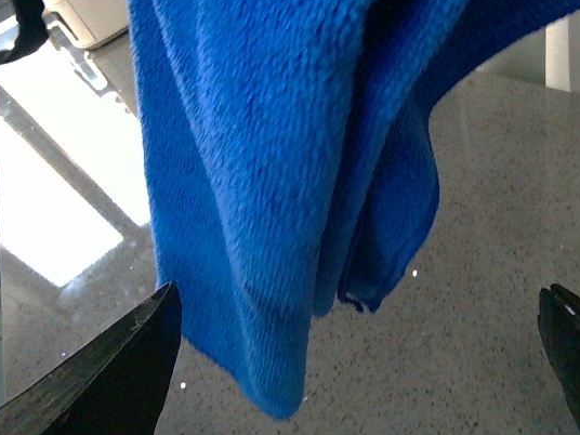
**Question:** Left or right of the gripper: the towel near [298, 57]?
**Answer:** left

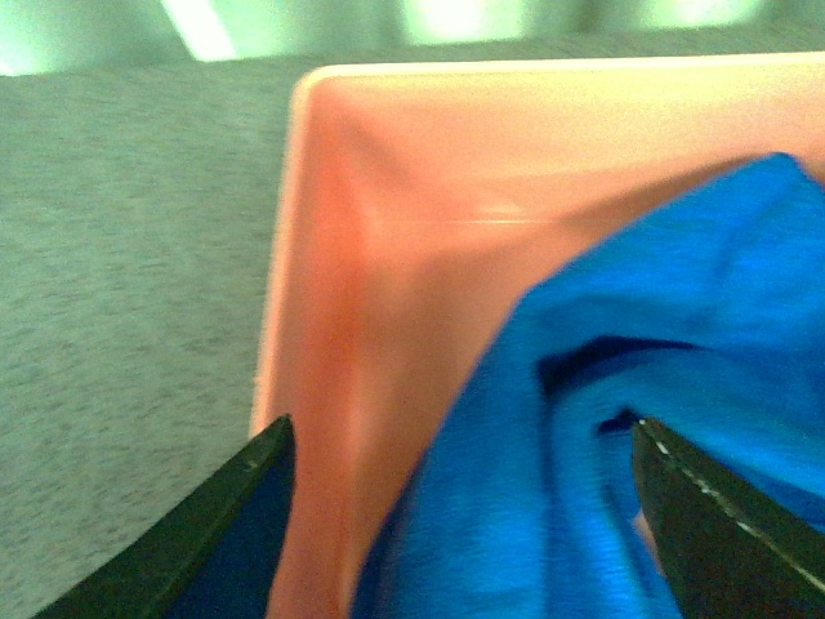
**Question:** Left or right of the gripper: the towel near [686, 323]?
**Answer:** right

